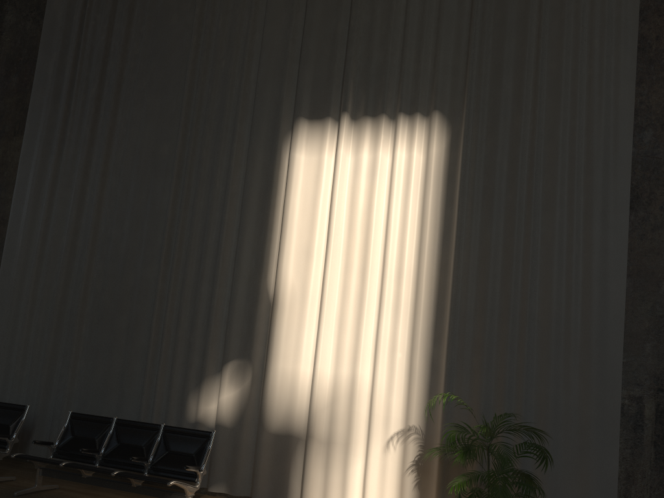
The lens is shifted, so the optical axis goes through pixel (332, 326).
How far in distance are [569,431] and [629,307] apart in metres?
1.33

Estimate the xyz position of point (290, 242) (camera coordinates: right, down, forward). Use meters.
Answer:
(-0.47, -0.95, 6.48)

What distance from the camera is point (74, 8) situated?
26.5 ft

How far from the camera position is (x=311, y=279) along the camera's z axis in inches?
250

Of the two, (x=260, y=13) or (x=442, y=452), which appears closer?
(x=442, y=452)

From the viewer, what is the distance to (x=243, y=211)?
22.0ft

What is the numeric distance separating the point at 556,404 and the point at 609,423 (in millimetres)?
492

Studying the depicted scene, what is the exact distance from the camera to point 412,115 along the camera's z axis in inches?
246

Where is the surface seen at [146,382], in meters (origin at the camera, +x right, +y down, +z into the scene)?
(-2.21, 0.67, 6.80)

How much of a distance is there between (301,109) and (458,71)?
181 cm

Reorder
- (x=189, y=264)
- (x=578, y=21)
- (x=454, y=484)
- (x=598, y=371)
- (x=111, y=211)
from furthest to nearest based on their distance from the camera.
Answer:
1. (x=111, y=211)
2. (x=189, y=264)
3. (x=578, y=21)
4. (x=598, y=371)
5. (x=454, y=484)

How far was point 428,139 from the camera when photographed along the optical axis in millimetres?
6149

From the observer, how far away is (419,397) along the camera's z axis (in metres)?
5.81

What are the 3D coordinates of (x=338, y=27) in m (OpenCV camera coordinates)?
(0.07, -3.49, 6.65)

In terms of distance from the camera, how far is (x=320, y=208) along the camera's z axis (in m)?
6.43

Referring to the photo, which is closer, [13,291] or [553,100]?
[553,100]

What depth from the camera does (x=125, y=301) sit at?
7104 millimetres

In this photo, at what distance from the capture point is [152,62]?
7.44 metres

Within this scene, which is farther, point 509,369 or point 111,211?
point 111,211

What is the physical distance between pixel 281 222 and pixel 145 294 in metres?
1.93

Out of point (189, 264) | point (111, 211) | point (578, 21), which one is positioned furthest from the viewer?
point (111, 211)

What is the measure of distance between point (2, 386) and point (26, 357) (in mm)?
531

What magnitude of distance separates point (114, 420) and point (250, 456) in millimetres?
1507
